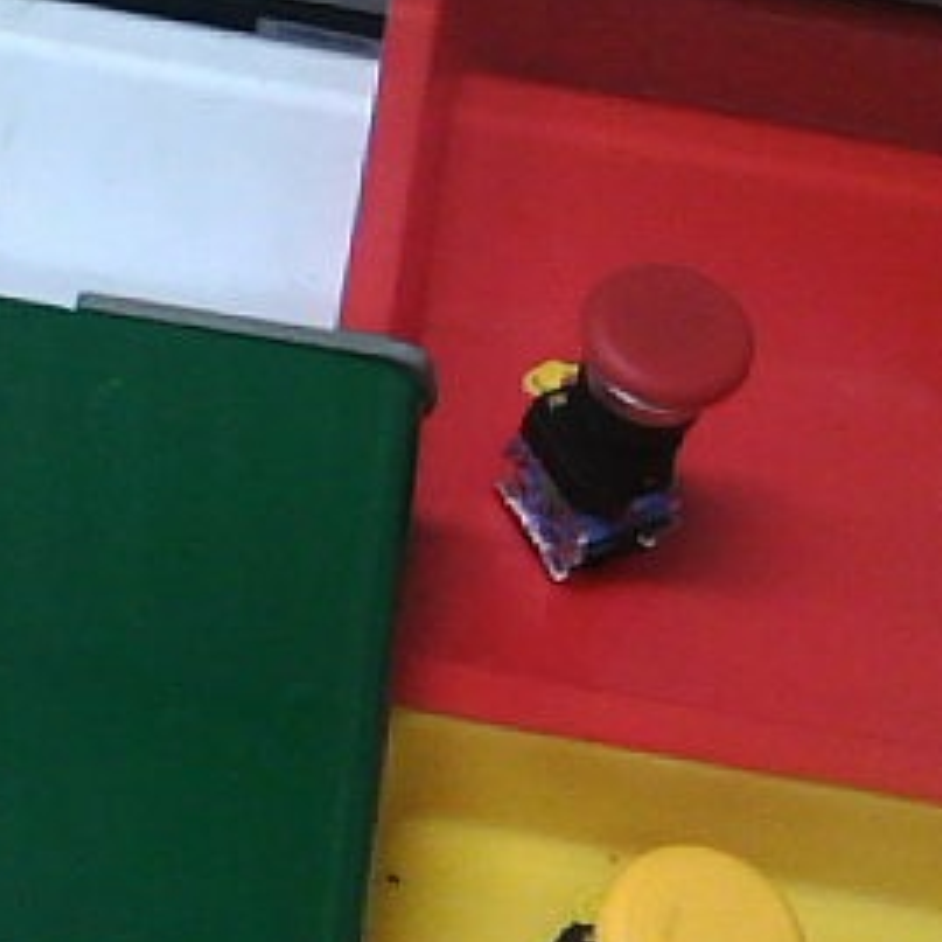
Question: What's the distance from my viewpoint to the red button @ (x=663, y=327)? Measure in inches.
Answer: Around 14.7 in.

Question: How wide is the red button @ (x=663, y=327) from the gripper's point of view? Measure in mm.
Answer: I'd estimate 36 mm.

